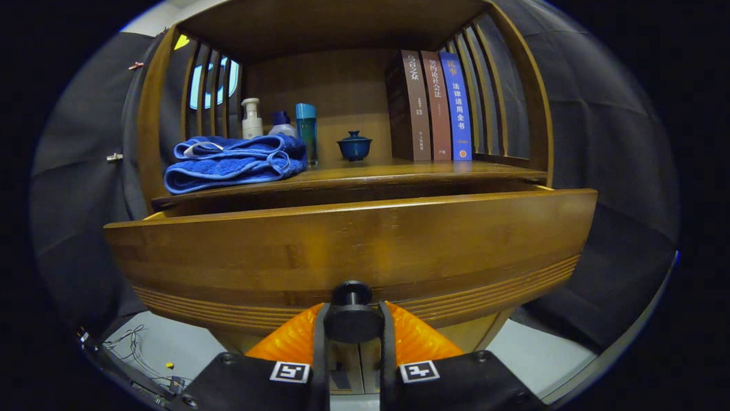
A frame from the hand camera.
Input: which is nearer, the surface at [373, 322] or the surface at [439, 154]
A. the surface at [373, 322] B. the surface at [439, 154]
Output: A.
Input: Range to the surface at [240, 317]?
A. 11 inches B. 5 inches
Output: B.
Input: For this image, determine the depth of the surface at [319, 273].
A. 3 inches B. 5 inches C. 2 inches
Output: B.
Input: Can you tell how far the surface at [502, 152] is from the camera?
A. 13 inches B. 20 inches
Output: A.
